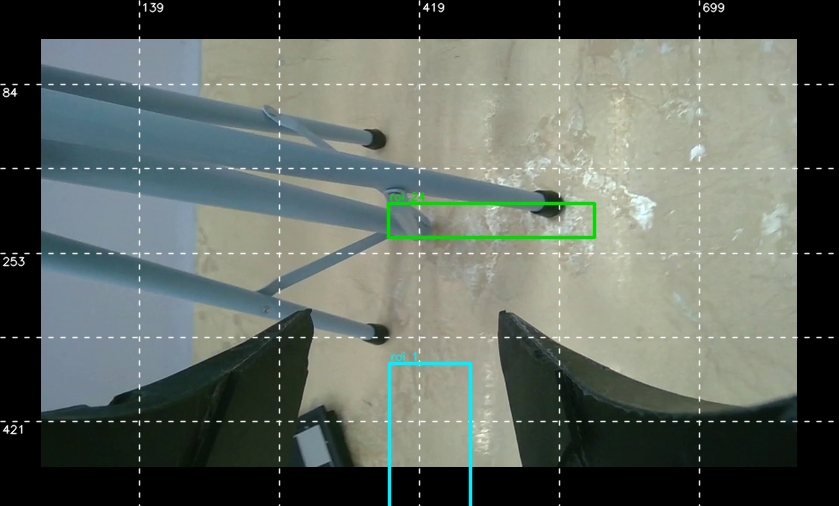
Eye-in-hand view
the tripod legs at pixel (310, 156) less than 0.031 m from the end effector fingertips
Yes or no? No.
